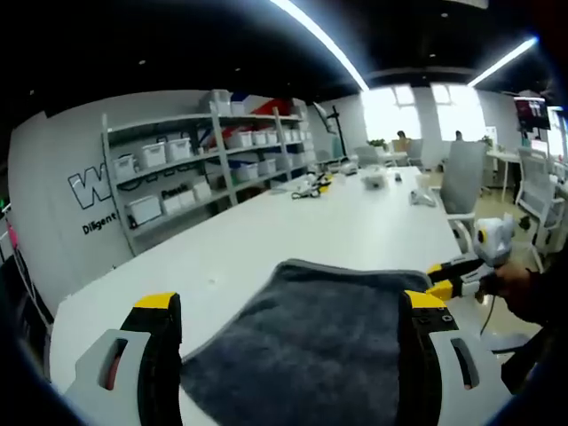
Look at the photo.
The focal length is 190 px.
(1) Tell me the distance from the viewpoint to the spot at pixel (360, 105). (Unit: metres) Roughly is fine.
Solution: 4.92 m
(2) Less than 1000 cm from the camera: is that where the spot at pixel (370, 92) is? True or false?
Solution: true
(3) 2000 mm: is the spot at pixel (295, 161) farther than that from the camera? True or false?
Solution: true
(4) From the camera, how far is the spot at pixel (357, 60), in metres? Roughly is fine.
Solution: 3.11 m
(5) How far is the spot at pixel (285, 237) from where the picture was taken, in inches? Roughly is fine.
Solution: 25 in
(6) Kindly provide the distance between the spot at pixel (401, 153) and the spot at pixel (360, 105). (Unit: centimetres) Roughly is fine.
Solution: 320 cm
